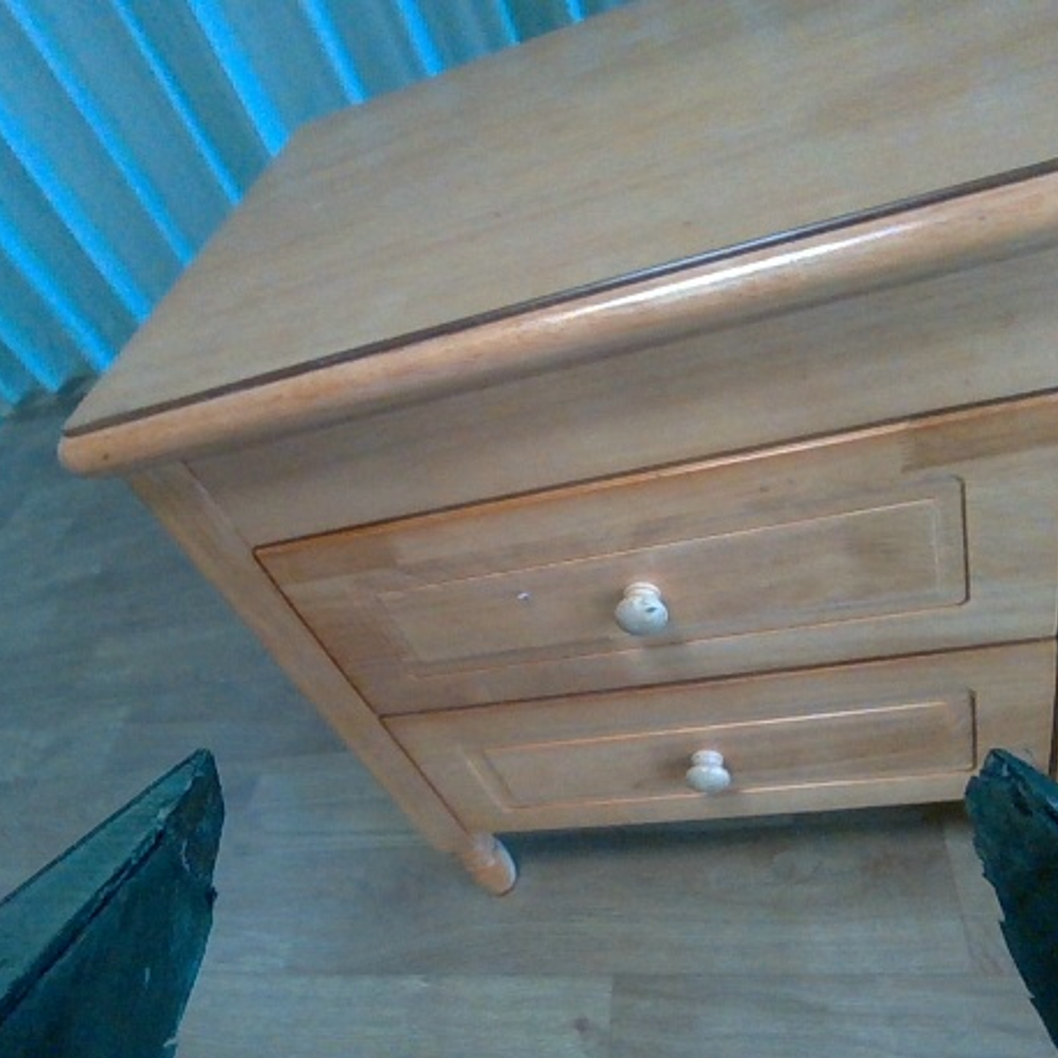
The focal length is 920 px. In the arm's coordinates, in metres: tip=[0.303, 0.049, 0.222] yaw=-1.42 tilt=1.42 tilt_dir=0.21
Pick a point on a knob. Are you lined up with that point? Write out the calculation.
Knob: pixel (643, 613)
Spot straight below the gripper: below the picture
Error right in the picture ~ -0.026 m
Error up in the picture ~ 0.261 m
Picture right, in the arm's axes = (cos(yaw), sin(yaw)) = (cos(-1.42), sin(-1.42)) = (0.150, -0.989)
Picture up, in the arm's axes = (-sin(yaw), cos(yaw)) = (0.989, 0.150)
Move = error right * picture right + error up * picture up = -0.026 * (0.150, -0.989) + 0.261 * (0.989, 0.150) = (0.254, 0.065) m
Goal = tip + move = (0.303, 0.049) + (0.254, 0.065) = (0.557, 0.114) m
Distance to move = sqrt(0.254**2 + 0.065**2) = 0.262 m
Lined up (within 0.02 m)? 0.262 >= 0.02, so no
